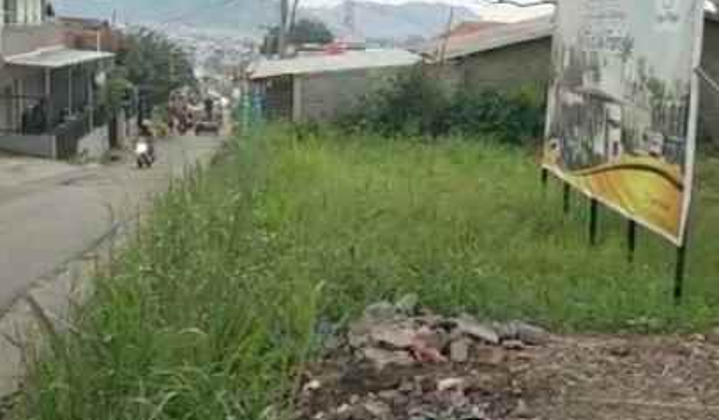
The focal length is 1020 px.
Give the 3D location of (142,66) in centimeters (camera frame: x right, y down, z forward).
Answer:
(-972, -644, 4559)

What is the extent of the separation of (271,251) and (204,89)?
5416 cm

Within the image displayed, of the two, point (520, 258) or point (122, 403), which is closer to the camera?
point (122, 403)

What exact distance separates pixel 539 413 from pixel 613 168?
3.44 meters

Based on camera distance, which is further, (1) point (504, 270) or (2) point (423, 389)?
(1) point (504, 270)

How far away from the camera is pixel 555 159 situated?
30.2ft

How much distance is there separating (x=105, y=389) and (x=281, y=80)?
59.9 ft

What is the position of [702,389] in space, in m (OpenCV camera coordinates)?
(1.48, 0.78, 4.41)

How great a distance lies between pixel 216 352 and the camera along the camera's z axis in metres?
3.98

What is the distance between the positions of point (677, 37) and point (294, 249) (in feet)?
8.98

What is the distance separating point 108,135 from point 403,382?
3273 centimetres

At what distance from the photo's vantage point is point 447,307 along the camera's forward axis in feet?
18.5

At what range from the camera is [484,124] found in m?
18.1

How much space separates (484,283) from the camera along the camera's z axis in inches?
236

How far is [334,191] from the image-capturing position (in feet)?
32.1

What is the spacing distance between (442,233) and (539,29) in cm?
1304

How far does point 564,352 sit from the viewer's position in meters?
4.99

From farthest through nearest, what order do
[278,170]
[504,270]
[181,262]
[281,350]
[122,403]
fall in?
[278,170]
[504,270]
[181,262]
[281,350]
[122,403]

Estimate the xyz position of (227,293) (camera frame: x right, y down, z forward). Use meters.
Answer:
(-0.57, 0.36, 4.41)

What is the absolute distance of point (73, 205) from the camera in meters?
13.8

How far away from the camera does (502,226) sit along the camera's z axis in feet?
27.4

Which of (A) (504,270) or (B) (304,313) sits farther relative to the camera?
(A) (504,270)

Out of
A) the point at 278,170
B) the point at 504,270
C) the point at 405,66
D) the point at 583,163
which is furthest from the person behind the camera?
the point at 405,66
